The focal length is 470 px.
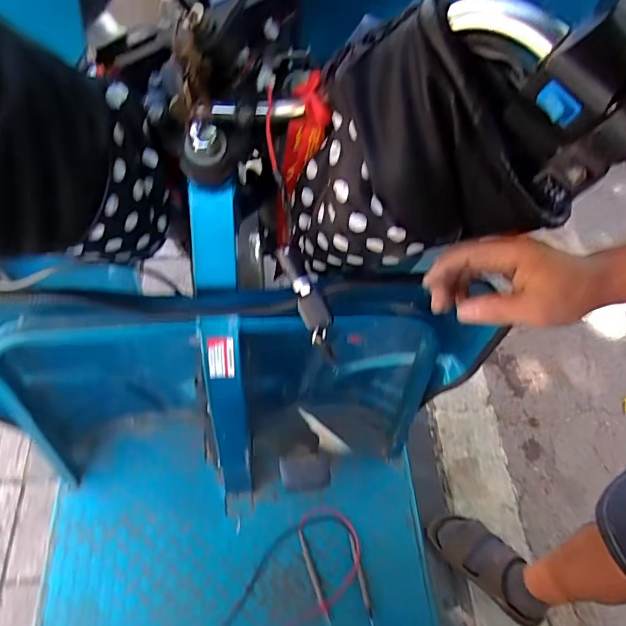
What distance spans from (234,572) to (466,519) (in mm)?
568

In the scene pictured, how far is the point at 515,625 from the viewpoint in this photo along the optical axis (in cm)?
100.6

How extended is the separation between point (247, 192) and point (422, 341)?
33.0 cm

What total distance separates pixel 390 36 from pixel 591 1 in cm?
35.2

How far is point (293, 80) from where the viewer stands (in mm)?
497

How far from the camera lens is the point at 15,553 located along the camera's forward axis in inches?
40.15

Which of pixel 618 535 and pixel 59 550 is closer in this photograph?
pixel 618 535

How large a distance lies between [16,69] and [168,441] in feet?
2.251

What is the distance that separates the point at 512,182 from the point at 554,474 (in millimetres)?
1044

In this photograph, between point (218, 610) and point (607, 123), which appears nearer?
point (607, 123)

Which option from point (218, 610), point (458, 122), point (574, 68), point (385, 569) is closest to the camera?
point (574, 68)

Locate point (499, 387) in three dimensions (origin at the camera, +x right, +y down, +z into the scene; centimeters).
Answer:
(49.9, 19.9, 125.8)

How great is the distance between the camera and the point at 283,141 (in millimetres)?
506

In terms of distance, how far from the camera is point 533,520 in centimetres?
112.5

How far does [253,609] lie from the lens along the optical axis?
29.90 inches

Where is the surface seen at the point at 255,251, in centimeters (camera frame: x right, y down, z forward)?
(-12.8, -13.5, 103.9)

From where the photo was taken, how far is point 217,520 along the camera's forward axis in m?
0.844

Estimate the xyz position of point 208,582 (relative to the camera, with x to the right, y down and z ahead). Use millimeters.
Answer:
(-173, 448, 783)

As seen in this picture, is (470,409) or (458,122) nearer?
(458,122)

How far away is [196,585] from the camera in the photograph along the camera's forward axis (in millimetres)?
780

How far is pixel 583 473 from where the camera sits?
117.8cm

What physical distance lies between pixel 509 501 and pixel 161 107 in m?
1.133

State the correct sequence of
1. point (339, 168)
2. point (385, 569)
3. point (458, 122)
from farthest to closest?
point (385, 569), point (339, 168), point (458, 122)
